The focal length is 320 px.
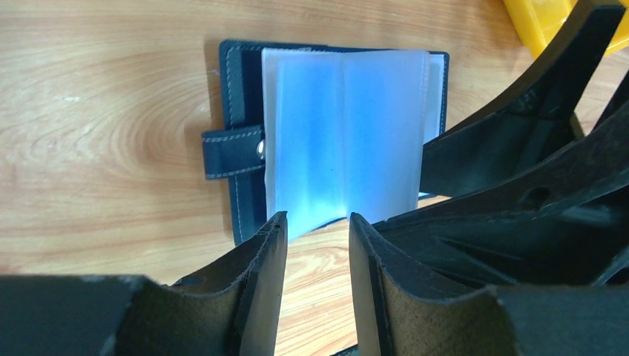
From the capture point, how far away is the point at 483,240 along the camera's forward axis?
12.1 cm

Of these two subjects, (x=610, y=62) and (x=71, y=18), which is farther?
(x=610, y=62)

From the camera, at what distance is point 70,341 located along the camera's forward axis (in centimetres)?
2.9

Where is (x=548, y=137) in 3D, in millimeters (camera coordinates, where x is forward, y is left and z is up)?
(143, -103, 20)

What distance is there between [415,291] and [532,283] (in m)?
0.078

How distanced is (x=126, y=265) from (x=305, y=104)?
0.383 feet

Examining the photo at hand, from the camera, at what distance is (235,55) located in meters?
0.148

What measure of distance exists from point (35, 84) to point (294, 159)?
10.8 cm

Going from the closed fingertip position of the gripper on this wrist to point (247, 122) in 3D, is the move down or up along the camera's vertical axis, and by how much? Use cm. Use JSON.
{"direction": "up", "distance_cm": 4.6}

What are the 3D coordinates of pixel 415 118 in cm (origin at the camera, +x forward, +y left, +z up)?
(14.8, -4.4, 2.9)

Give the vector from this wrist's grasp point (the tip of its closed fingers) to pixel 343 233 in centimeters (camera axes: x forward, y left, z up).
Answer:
(6.8, -1.7, -1.8)

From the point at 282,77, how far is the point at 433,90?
112 millimetres

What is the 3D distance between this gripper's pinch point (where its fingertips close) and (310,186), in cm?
3.0

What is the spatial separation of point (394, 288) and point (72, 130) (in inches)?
5.50

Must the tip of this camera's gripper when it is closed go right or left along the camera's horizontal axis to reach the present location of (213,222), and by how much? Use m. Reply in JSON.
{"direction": "left", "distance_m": 0.055}

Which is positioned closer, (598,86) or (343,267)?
(343,267)

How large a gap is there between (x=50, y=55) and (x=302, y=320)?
0.639 ft

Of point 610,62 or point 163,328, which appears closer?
point 163,328

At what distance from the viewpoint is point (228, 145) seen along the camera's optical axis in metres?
0.148

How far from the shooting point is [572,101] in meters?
0.131

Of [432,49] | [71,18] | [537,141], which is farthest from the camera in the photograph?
[432,49]

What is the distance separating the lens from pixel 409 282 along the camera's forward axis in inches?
2.88

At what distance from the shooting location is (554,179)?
0.311ft

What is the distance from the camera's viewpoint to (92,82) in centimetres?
12.9

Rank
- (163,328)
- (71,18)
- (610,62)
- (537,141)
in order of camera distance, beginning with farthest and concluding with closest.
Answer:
(610,62), (537,141), (71,18), (163,328)

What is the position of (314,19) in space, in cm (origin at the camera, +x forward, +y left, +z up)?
(16.9, 0.3, 8.6)

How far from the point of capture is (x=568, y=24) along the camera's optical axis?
125 millimetres
